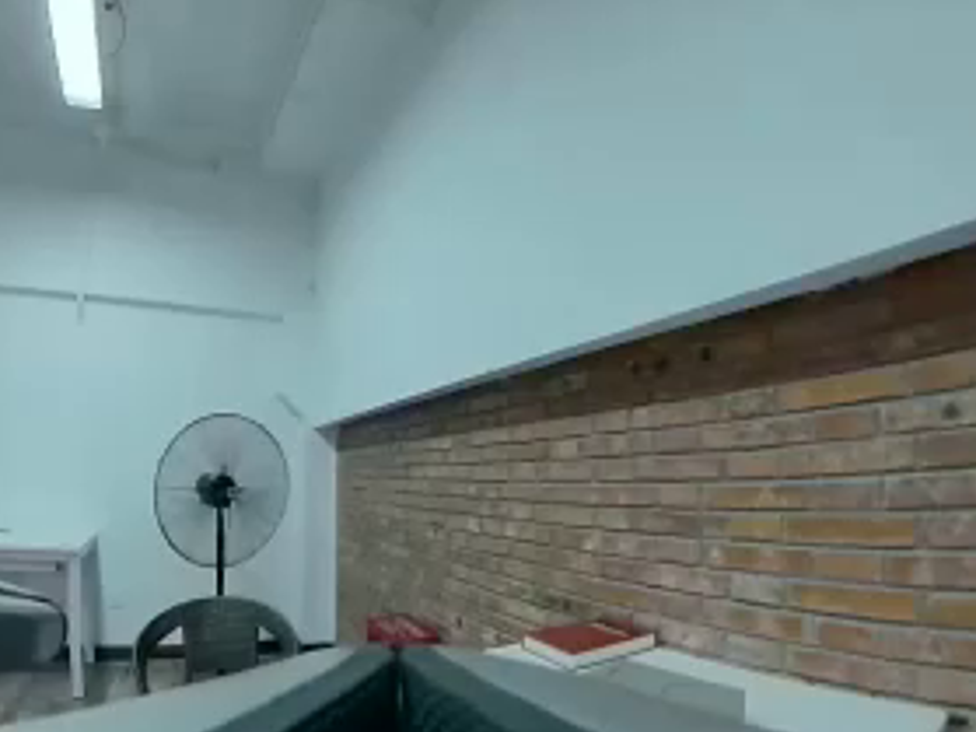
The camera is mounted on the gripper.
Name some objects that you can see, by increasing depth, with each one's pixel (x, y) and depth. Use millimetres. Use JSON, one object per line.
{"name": "red book", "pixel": [568, 646], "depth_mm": 954}
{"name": "black office chair", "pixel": [222, 635], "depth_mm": 1652}
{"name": "black standing fan", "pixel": [222, 485], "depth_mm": 2449}

